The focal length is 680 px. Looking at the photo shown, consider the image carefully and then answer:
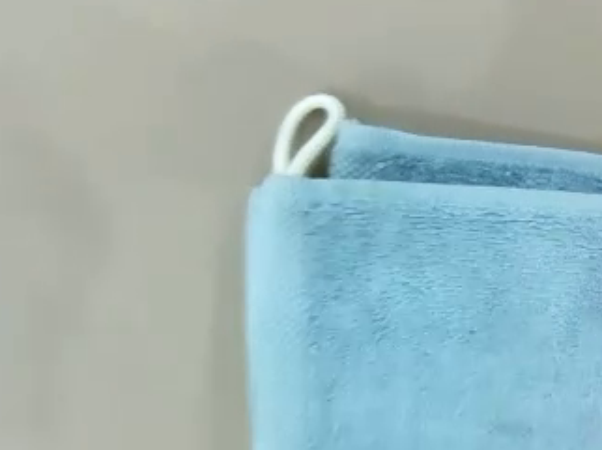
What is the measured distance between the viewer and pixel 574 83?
0.207 meters

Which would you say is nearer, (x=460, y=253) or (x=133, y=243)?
(x=460, y=253)

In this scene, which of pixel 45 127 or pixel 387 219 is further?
pixel 45 127

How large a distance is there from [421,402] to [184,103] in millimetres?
132

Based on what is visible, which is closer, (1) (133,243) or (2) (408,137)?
(2) (408,137)

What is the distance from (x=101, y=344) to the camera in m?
0.262

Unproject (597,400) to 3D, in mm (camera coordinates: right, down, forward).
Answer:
(100, 59, 210)

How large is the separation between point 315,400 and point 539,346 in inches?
3.04

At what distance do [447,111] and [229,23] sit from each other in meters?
0.081

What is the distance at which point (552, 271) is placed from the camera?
0.680ft

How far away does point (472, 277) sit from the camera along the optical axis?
0.696ft

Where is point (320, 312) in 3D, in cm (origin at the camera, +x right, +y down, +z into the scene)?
(0.6, 2.9, 22.1)

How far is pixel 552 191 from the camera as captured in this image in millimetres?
204

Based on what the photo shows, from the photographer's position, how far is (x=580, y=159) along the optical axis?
20.4 centimetres

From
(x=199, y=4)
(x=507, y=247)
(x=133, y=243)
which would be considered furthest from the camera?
(x=133, y=243)

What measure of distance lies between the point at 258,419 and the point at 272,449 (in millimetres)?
11

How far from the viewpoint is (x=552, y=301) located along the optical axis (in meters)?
0.209

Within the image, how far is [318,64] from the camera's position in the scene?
22.5cm

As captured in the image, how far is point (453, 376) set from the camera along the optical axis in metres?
0.216

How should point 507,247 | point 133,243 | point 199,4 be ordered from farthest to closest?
point 133,243
point 199,4
point 507,247

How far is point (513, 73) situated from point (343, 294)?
91 mm

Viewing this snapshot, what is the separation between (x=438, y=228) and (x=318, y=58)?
0.070m

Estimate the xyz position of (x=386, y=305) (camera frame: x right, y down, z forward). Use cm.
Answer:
(2.7, 2.6, 21.7)
